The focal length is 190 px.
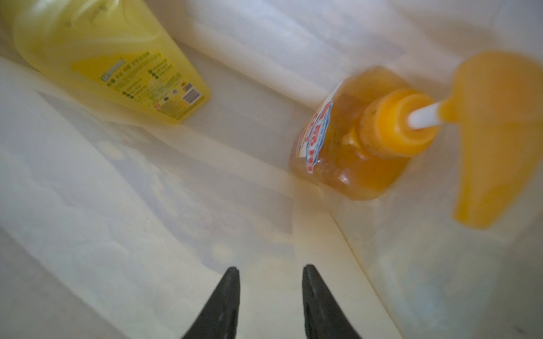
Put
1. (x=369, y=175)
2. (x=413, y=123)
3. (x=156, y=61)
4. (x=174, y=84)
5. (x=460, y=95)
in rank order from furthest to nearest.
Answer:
(x=174, y=84)
(x=156, y=61)
(x=369, y=175)
(x=413, y=123)
(x=460, y=95)

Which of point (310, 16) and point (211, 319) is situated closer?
point (211, 319)

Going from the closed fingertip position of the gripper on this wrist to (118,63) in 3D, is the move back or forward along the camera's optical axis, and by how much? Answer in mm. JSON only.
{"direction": "forward", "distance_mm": 68}

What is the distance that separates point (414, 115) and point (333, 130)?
0.047m

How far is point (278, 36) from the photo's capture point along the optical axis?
187 millimetres

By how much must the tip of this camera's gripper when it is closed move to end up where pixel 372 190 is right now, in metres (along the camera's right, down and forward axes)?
(0.075, -0.035, 0.047)

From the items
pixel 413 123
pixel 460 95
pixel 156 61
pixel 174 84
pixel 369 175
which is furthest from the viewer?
pixel 174 84

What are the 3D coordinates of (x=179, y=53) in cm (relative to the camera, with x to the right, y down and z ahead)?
(-9.8, -11.4, 20.2)

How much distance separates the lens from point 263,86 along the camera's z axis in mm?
317

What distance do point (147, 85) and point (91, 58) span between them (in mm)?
56

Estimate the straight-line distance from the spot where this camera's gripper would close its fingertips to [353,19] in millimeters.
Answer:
153

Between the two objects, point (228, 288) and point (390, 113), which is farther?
point (390, 113)

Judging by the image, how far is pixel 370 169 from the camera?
13.1 cm

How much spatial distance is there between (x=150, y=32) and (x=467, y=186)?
0.224 meters

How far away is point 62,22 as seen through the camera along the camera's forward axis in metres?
0.120

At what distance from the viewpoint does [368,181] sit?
0.449 feet

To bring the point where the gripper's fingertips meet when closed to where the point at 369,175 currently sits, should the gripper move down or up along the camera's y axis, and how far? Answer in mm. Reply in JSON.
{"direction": "up", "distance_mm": 46}

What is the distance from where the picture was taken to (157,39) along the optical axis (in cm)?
17.0

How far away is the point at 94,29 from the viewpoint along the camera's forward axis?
132mm

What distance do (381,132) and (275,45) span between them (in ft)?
0.520

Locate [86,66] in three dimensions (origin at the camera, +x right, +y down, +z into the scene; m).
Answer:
(-0.145, -0.075, 0.149)

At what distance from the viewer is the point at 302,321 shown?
5.57 inches

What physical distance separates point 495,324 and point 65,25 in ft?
0.859

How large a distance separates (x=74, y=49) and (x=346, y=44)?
0.199 meters

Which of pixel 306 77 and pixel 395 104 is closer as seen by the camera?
pixel 395 104

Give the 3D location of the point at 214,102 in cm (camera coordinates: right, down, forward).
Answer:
(-9.3, -10.2, 31.4)

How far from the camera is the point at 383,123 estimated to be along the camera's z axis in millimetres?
101
